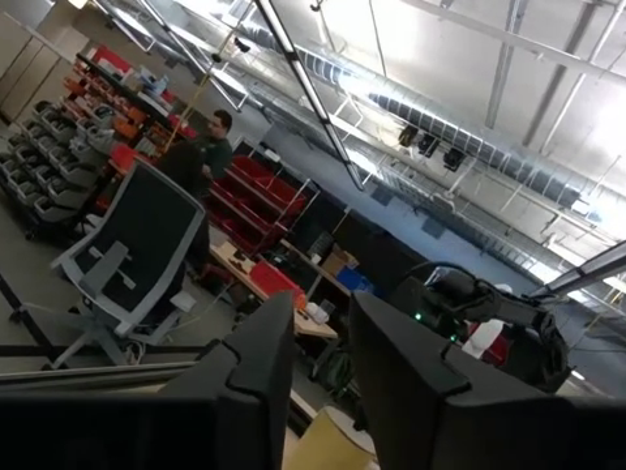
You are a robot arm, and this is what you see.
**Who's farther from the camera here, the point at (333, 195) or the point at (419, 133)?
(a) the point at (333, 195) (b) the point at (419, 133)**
a

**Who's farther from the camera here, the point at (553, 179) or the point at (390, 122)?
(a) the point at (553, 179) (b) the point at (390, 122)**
b

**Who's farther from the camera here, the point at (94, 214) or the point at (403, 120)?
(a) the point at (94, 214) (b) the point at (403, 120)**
b

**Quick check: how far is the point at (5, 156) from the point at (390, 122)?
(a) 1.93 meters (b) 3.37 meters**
b

